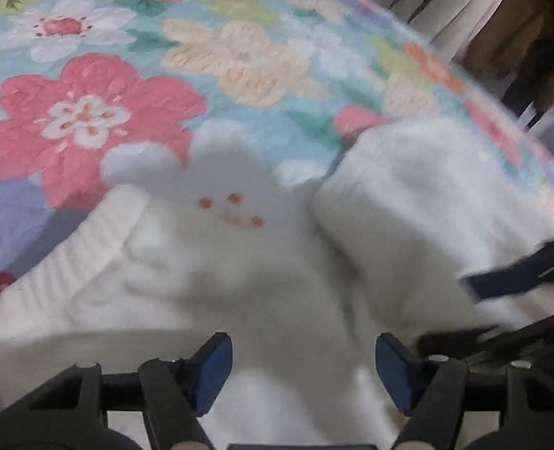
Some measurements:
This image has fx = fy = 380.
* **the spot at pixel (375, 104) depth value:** 15.9 in
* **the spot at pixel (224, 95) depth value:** 10.7 in
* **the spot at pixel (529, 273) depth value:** 6.8 in
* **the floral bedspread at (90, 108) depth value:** 8.2 in
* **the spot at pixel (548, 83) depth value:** 34.8 in
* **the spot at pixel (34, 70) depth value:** 8.2 in
